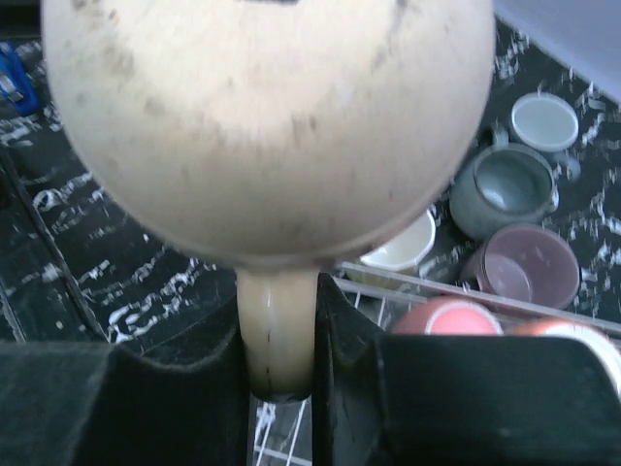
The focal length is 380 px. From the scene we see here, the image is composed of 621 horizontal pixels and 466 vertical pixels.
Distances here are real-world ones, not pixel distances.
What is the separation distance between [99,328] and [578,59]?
0.722m

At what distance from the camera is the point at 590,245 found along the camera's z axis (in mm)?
441

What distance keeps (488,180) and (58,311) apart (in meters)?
0.513

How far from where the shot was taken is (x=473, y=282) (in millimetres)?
358

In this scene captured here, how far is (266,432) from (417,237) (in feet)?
0.817

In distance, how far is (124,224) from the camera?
48.1 cm

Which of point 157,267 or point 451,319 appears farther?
point 157,267

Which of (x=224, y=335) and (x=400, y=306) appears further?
(x=400, y=306)

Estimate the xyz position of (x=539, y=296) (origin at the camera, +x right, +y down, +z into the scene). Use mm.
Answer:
(240, 63, 399)

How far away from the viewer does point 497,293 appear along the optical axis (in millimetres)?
342

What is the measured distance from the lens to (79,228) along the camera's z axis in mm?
482

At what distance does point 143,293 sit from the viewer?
0.448m

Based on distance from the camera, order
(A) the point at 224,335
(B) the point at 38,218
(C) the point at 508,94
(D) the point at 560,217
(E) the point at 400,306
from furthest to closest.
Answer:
(C) the point at 508,94
(B) the point at 38,218
(D) the point at 560,217
(E) the point at 400,306
(A) the point at 224,335

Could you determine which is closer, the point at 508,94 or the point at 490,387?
the point at 490,387

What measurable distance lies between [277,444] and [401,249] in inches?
9.24

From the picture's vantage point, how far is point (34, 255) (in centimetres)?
47.4

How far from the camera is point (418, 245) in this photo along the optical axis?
13.13 inches

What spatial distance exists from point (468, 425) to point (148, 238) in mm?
489

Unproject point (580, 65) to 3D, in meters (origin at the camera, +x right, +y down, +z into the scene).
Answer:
(0.380, -0.241, 0.531)

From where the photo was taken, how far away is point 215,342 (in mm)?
85

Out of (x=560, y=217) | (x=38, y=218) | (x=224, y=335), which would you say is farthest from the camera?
(x=38, y=218)

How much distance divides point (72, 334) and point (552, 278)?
52.1cm

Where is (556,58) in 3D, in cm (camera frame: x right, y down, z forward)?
(35.2, -25.5, 54.2)
